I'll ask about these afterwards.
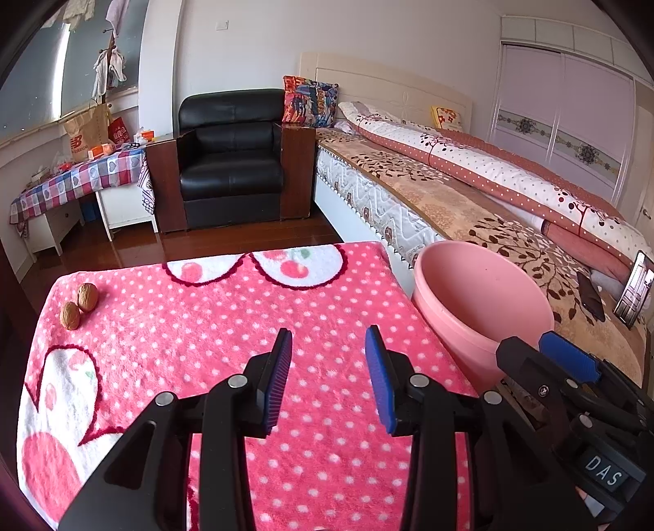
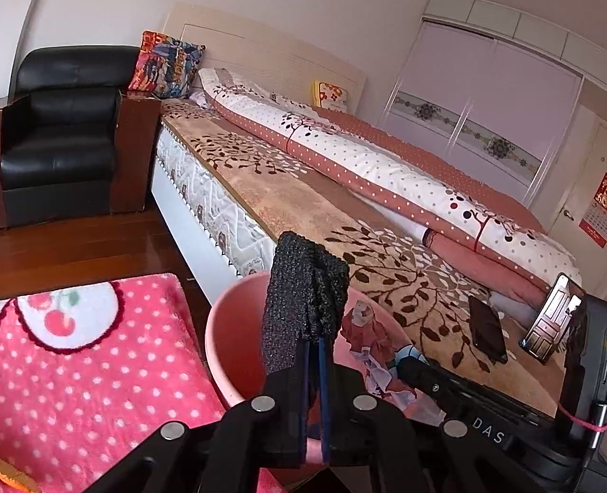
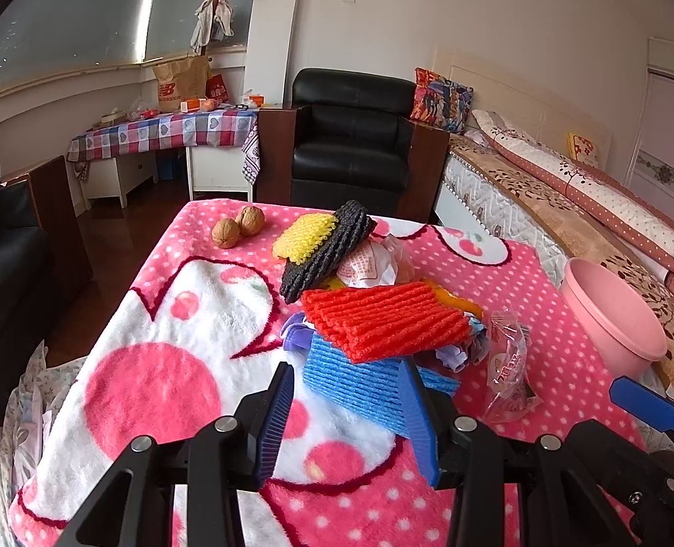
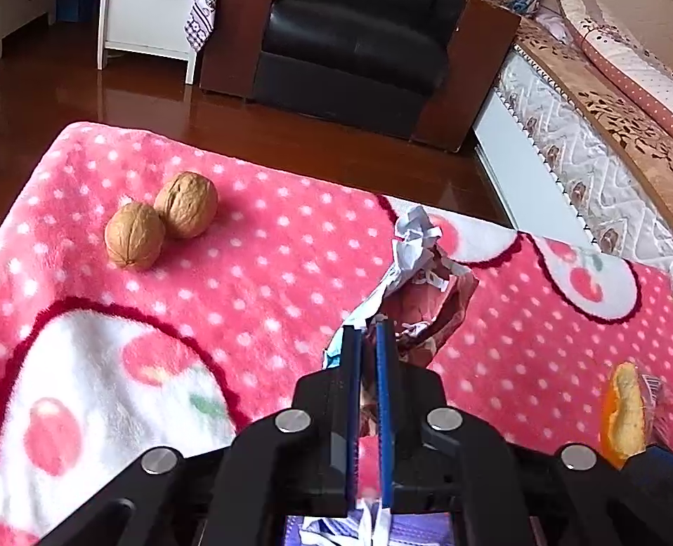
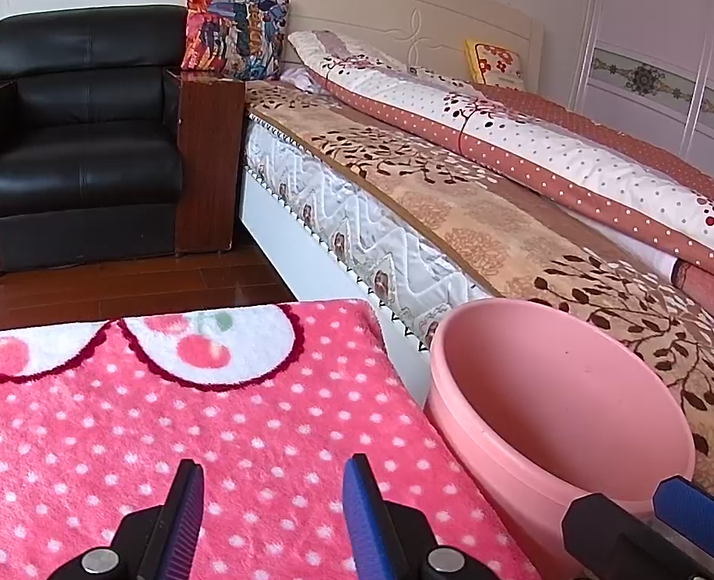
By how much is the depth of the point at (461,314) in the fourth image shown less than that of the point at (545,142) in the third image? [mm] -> 1505
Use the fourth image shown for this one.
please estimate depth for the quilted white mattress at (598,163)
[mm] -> 748
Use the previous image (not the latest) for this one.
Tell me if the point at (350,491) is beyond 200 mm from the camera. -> nope
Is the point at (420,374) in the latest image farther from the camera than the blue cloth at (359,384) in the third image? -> yep
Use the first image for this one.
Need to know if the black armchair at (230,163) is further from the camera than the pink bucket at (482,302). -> yep
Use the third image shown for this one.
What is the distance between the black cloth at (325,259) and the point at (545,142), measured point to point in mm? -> 2315
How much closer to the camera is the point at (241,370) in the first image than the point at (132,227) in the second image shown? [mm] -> 925
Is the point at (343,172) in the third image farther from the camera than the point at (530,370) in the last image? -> yep
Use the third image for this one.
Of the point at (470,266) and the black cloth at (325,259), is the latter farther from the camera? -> nope
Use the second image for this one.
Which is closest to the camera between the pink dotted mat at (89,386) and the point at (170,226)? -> pink dotted mat at (89,386)
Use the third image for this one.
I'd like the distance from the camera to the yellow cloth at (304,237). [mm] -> 256
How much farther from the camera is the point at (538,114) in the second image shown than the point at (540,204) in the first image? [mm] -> 1207
